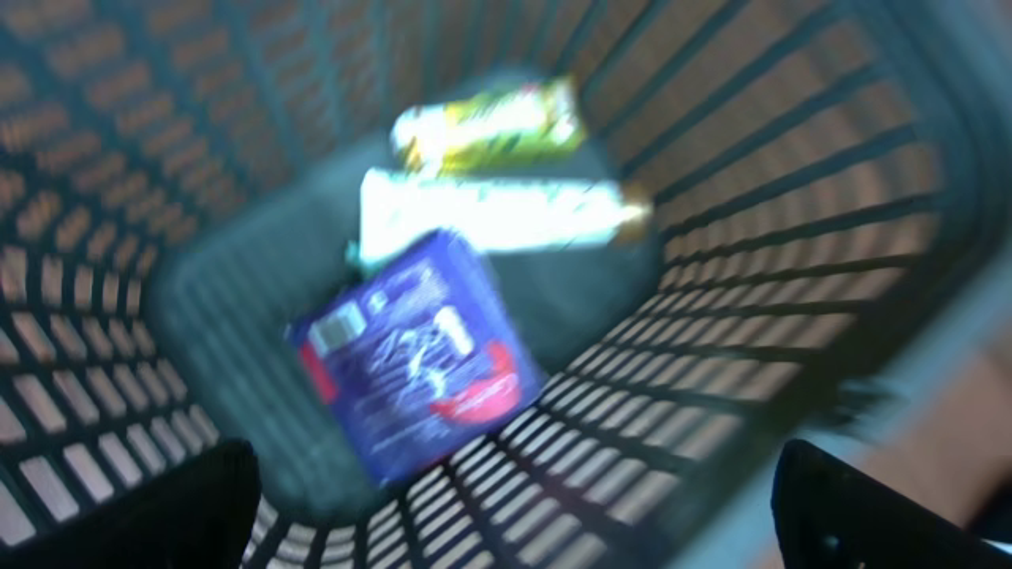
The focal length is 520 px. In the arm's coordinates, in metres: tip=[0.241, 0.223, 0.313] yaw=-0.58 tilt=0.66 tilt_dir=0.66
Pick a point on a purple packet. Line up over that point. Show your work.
Purple packet: at (427, 373)
Spot straight below the gripper: (414, 400)
Offset right in the image ≈ 0.008 m
Offset up in the image ≈ 0.016 m
Image right, in the arm's axes = (cos(yaw), sin(yaw)) = (cos(-0.58), sin(-0.58)) = (0.836, -0.548)
Image up, in the arm's axes = (-sin(yaw), cos(yaw)) = (0.548, 0.836)
Move = offset right · image right + offset up · image up = 0.008 · (0.836, -0.548) + 0.016 · (0.548, 0.836) = (0.015, 0.009) m
New position = tip + move = (0.241, 0.223) + (0.015, 0.009) = (0.256, 0.232) m
Distance to move = √(0.015² + 0.009²) = 0.017 m
Lined up before the move (within 0.02 m)? 0.017 < 0.02, so yes
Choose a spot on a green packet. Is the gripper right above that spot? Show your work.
Green packet: at (514, 127)
Spot straight below the gripper: (414, 400)
Offset right in the image ≈ 0.067 m
Offset up in the image ≈ 0.197 m
Image right, in the arm's axes = (cos(yaw), sin(yaw)) = (cos(-0.58), sin(-0.58)) = (0.836, -0.548)
Image up, in the arm's axes = (-sin(yaw), cos(yaw)) = (0.548, 0.836)
Move = offset right · image right + offset up · image up = 0.067 · (0.836, -0.548) + 0.197 · (0.548, 0.836) = (0.164, 0.128) m
New position = tip + move = (0.241, 0.223) + (0.164, 0.128) = (0.405, 0.351) m
Distance to move = √(0.164² + 0.128²) = 0.208 m
Lined up (within 0.02 m)? 0.208 ≥ 0.02, so no
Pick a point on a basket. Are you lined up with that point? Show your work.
Basket: at (799, 116)
Spot straight below the gripper: (414, 400)
Offset right in the image ≈ 0.199 m
Offset up in the image ≈ 0.161 m
Image right, in the arm's axes = (cos(yaw), sin(yaw)) = (cos(-0.58), sin(-0.58)) = (0.836, -0.548)
Image up, in the arm's axes = (-sin(yaw), cos(yaw)) = (0.548, 0.836)
Move = offset right · image right + offset up · image up = 0.199 · (0.836, -0.548) + 0.161 · (0.548, 0.836) = (0.255, 0.026) m
New position = tip + move = (0.241, 0.223) + (0.255, 0.026) = (0.496, 0.249) m
Distance to move = √(0.255² + 0.026²) = 0.256 m
Lined up (within 0.02 m)? 0.256 ≥ 0.02, so no
